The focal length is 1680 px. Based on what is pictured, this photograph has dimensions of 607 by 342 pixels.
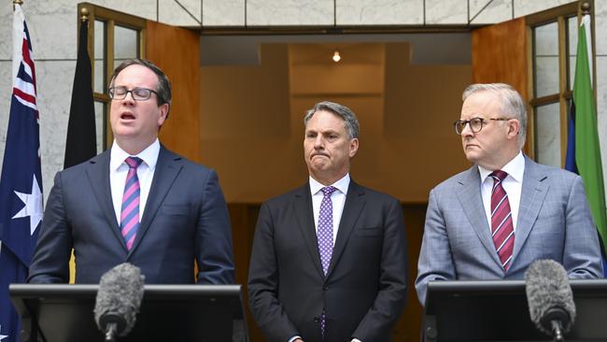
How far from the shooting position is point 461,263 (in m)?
5.95

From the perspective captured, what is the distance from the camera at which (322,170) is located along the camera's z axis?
6961 millimetres

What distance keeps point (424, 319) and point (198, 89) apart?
21.9 feet

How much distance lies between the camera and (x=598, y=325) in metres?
4.41

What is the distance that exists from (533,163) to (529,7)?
4629 mm

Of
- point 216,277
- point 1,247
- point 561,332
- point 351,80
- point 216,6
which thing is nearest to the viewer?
point 561,332

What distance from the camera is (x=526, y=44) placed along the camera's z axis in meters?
10.3

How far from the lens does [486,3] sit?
10781mm

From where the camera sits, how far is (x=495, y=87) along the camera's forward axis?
244 inches

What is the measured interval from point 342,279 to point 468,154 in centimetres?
91

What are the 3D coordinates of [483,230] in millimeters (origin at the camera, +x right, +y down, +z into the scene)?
(627, 207, 5874)

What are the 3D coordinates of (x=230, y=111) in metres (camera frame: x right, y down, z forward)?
(-0.82, -0.67, 18.92)

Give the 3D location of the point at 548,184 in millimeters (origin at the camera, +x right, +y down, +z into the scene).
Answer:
(870, 48, 5975)

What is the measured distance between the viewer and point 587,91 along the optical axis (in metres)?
9.25

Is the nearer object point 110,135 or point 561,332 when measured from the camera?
point 561,332

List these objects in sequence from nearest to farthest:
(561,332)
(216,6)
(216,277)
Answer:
(561,332) → (216,277) → (216,6)

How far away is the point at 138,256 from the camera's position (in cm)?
559

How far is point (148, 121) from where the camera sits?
5.80 m

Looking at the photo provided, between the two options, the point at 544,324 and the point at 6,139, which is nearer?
the point at 544,324

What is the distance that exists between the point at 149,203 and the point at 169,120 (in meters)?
4.75

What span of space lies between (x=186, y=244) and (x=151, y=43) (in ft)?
15.8

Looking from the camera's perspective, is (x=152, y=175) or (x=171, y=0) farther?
(x=171, y=0)

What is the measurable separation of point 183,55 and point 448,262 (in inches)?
201
